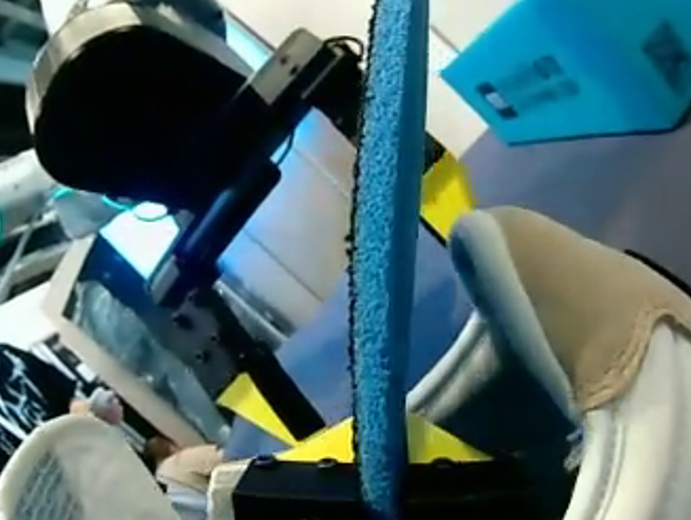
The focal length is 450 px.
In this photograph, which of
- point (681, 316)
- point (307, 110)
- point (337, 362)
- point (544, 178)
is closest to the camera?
point (681, 316)

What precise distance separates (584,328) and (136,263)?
1949mm

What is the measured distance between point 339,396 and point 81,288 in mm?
2399

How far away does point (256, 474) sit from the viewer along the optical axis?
3.24 inches

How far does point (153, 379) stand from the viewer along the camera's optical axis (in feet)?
7.881

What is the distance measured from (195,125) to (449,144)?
1.885 meters

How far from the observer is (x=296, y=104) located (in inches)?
6.08

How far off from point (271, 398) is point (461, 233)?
4.03 inches

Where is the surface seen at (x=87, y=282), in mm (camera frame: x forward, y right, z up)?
(2267, -1496, -133)

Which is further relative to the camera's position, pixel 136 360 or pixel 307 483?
pixel 136 360

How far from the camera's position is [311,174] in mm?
1850

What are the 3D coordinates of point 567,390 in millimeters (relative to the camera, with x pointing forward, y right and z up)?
(77, 43, -26)

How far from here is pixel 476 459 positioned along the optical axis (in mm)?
89

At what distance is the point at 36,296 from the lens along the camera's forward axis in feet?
9.264

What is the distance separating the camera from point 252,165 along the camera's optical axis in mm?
171

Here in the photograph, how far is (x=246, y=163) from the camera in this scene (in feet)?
0.563

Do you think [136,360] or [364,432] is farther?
[136,360]
